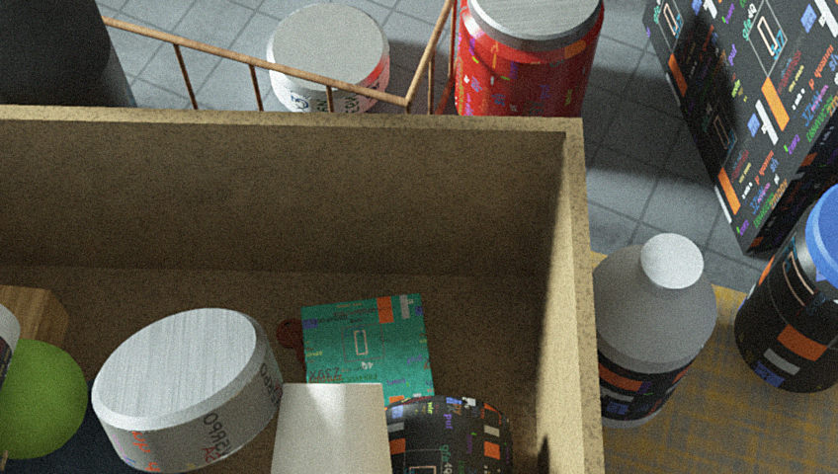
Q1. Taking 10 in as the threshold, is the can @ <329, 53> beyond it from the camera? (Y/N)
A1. Y.

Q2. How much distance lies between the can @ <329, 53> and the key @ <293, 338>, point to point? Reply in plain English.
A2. Straight-line distance, the can @ <329, 53> to the key @ <293, 338>: 8.0 in.

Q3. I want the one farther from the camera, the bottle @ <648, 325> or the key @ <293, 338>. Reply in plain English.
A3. Ranking the bottle @ <648, 325> and the key @ <293, 338> by depth, the farther comes out as the key.

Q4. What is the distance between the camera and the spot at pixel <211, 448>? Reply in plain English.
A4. The depth of the spot at pixel <211, 448> is 18.0 in.

